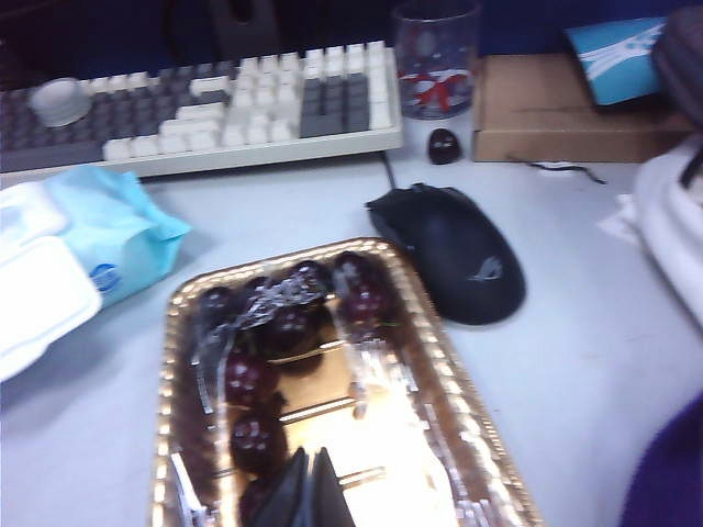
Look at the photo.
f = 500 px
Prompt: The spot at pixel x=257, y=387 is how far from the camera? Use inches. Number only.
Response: 9.0

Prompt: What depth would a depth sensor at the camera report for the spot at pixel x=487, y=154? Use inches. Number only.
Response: 16.4

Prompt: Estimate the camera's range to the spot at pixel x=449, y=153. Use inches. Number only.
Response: 16.5

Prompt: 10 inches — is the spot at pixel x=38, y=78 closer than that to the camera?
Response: no

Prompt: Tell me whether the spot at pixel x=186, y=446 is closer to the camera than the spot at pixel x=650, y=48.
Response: yes

